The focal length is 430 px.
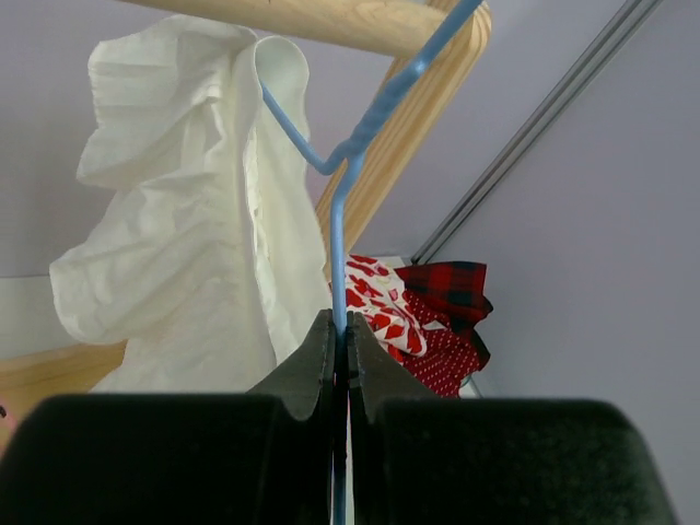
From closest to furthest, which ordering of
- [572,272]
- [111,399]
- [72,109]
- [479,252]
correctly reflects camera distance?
[111,399] → [72,109] → [572,272] → [479,252]

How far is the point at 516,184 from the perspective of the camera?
833 millimetres

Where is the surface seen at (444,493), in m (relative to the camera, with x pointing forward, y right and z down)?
(0.030, 0.007, 0.016)

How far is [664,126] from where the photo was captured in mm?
631

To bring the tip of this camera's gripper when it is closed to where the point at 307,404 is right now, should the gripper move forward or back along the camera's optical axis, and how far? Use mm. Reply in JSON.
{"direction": "back", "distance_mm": 77}

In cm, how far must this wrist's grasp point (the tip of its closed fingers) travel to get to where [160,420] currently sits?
11.7

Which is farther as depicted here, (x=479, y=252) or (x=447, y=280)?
(x=479, y=252)

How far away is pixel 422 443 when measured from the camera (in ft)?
0.104

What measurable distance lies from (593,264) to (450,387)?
329mm

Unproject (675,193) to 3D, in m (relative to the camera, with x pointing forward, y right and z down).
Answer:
(0.623, 0.478, -0.109)

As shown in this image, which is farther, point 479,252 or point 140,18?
point 479,252

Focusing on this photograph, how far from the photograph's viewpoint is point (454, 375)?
68.6 centimetres

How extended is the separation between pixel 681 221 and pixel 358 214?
0.559 m

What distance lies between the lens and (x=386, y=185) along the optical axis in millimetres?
307

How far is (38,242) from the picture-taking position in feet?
1.883

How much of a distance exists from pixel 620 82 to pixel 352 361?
0.785m

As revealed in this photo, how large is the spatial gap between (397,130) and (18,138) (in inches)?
16.69

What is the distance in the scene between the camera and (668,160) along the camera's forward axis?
62.9 cm

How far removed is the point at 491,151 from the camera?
82.0cm

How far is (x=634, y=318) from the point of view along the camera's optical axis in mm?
675

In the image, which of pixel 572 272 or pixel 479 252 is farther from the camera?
pixel 479 252

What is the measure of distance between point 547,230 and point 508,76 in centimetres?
28.6

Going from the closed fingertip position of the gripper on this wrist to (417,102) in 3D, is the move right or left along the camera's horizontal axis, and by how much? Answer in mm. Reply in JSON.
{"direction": "right", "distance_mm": 43}

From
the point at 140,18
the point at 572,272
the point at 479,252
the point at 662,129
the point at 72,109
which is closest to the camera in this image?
the point at 140,18

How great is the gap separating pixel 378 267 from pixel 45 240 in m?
0.513

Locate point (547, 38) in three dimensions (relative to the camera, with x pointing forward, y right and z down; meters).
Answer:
(0.638, 0.296, -0.345)

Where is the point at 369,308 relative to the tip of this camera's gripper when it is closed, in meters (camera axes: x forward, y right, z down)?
(0.449, 0.026, 0.040)
